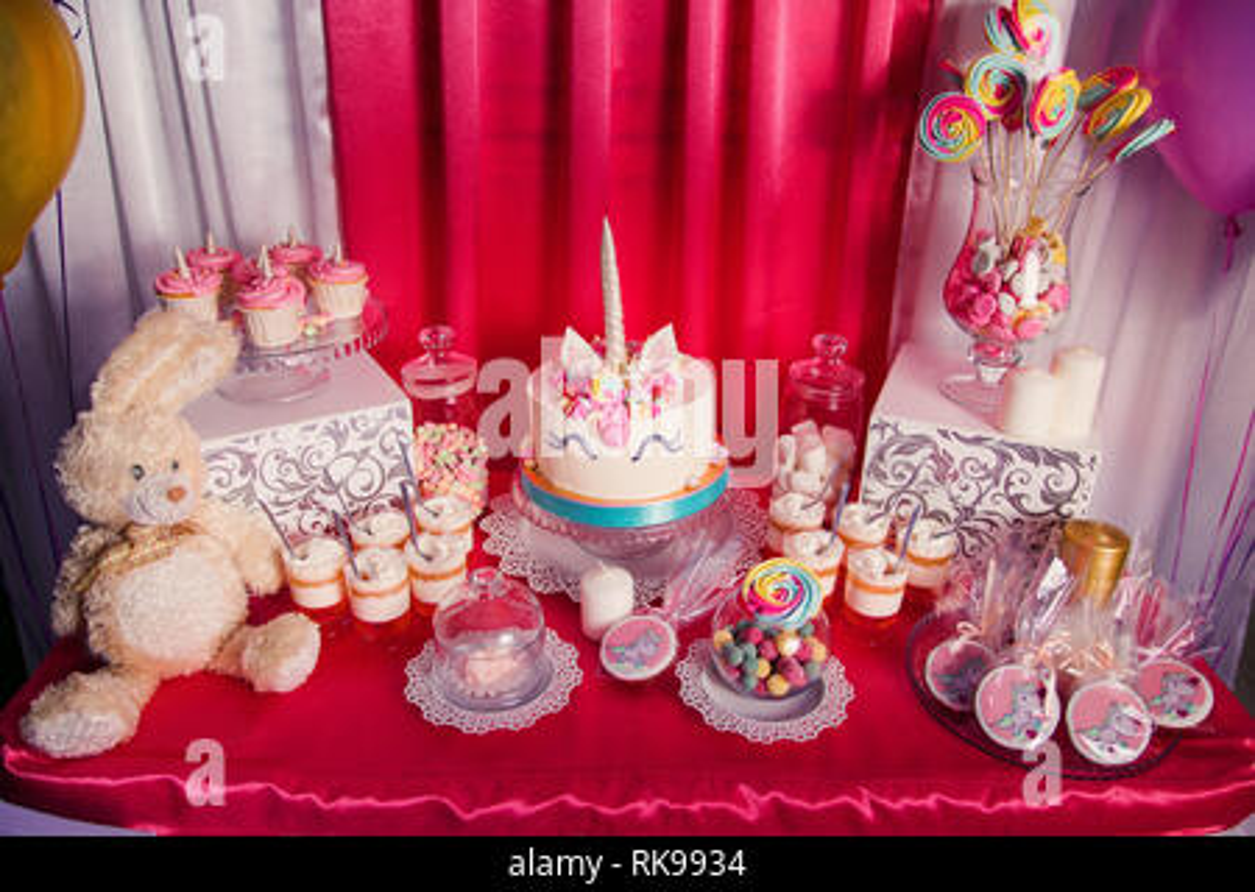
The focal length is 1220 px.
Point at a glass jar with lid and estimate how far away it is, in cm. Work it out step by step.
Location: (489, 645)
Endpoints: (489, 709), (492, 570)
Apparent size = sqrt((492 - 489)**2 + (709 - 570)**2) = 139 px
Actual size ~ 12.0 cm
Depth = focal length * actual size / apparent size = 1220 * 12.0 / 139 = 105.3 cm
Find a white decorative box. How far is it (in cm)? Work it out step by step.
Location: (966, 458)
Endpoints: (874, 416), (1083, 511)
Apparent size = sqrt((1083 - 874)**2 + (511 - 416)**2) = 230 px
Actual size ~ 21.6 cm
Depth = focal length * actual size / apparent size = 1220 * 21.6 / 230 = 114.6 cm
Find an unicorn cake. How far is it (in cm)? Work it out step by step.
Location: (623, 425)
Endpoints: (606, 224), (640, 525)
Apparent size = sqrt((640 - 606)**2 + (525 - 224)**2) = 303 px
Actual size ~ 27.2 cm
Depth = focal length * actual size / apparent size = 1220 * 27.2 / 303 = 109.5 cm
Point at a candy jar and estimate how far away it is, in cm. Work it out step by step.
Location: (1008, 277)
Endpoints: (971, 408), (1058, 165)
Apparent size = sqrt((1058 - 971)**2 + (408 - 165)**2) = 258 px
Actual size ~ 24.0 cm
Depth = focal length * actual size / apparent size = 1220 * 24.0 / 258 = 113.5 cm
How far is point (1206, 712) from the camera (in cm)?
100.0
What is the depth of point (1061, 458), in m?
1.106
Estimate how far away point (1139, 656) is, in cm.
103.4
